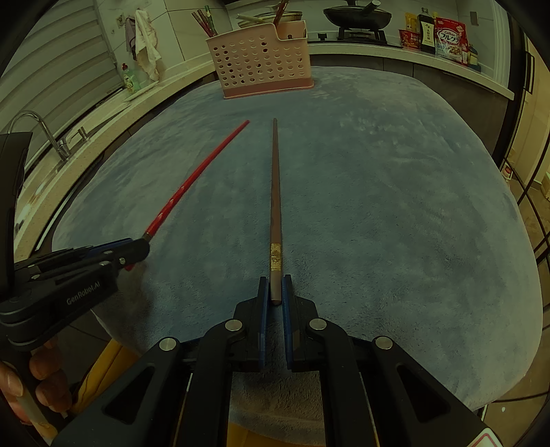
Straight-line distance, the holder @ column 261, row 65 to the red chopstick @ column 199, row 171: 261 millimeters.
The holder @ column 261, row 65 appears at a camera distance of 302 millimeters.
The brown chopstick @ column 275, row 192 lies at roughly 173 millimeters from the camera.
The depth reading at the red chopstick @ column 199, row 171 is 212 millimeters.
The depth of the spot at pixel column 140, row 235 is 176 millimeters.
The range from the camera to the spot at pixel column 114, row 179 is 266 millimeters.
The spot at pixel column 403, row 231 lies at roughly 132 millimeters from the camera.
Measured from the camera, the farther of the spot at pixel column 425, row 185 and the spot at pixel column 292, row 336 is the spot at pixel column 425, row 185.
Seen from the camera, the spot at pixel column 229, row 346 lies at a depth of 67 millimeters.
